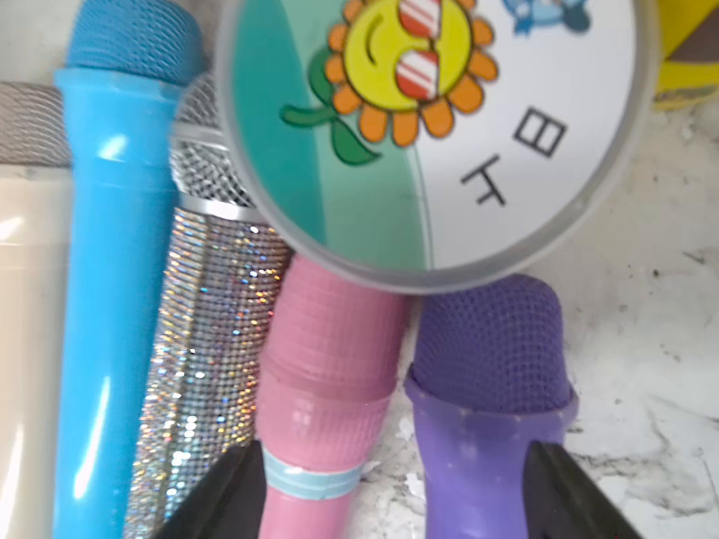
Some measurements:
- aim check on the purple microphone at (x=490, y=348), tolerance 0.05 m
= Yes
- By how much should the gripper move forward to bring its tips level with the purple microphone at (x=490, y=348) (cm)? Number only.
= 3.2
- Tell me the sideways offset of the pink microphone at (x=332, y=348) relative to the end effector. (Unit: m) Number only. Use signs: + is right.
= -0.015
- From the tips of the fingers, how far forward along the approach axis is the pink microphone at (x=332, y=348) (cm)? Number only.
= 3.9
